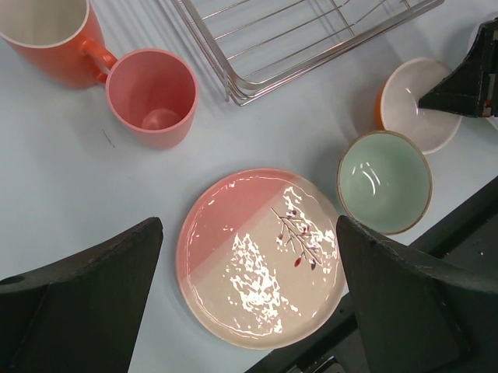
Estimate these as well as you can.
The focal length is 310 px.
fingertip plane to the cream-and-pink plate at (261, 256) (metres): 0.085
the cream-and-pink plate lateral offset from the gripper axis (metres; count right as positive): +0.013
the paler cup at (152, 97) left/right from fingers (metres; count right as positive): -0.107
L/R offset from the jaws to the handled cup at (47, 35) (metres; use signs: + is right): -0.211
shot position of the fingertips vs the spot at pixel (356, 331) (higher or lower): higher
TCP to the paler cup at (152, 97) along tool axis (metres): 0.208
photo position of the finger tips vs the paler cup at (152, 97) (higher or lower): lower
